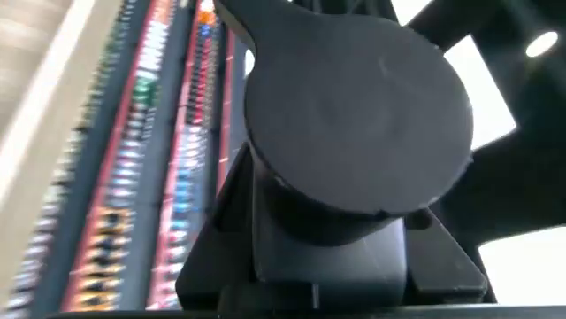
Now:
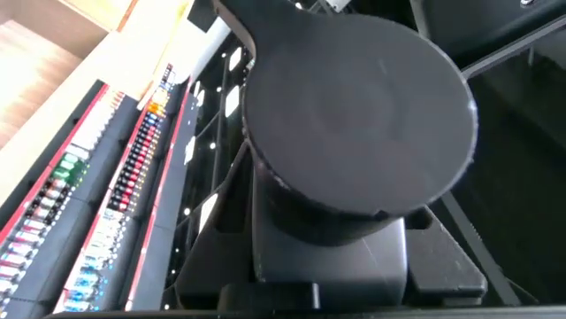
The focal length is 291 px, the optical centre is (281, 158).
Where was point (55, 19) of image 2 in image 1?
out of view
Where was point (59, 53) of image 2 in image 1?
out of view
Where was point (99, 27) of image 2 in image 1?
out of view
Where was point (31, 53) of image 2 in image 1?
out of view
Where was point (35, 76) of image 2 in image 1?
out of view
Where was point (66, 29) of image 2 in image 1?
out of view
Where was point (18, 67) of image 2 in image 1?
out of view
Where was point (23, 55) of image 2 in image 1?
out of view
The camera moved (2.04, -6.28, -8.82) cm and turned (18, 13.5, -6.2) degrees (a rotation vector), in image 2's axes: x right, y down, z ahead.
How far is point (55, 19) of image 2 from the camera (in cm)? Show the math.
Match in image 1: out of view, so can't triangulate
Estimated depth ≈ 89.4 cm
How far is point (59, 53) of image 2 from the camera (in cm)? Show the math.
Match in image 1: out of view, so can't triangulate
Estimated depth ≈ 93.1 cm
